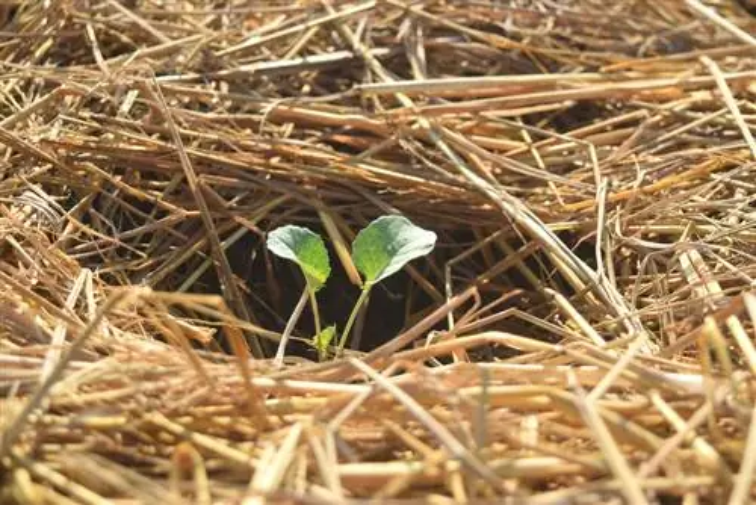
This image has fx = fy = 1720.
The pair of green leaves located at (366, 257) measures 5.3cm across.
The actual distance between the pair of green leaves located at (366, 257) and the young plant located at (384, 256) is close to 0.8cm.
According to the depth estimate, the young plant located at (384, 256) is 67.5cm from the camera.
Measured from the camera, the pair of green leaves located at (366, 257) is 67.8cm away.
